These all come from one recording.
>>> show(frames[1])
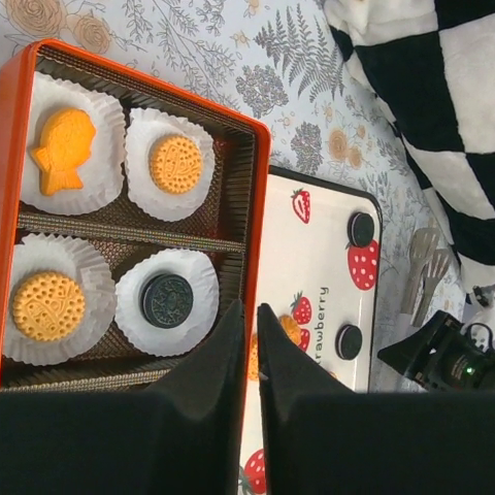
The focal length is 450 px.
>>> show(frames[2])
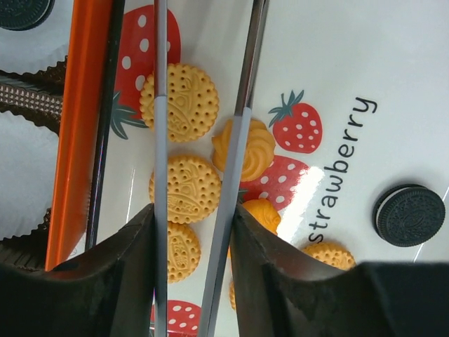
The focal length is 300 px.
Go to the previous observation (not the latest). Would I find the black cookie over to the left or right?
Left

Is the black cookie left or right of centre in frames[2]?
Right

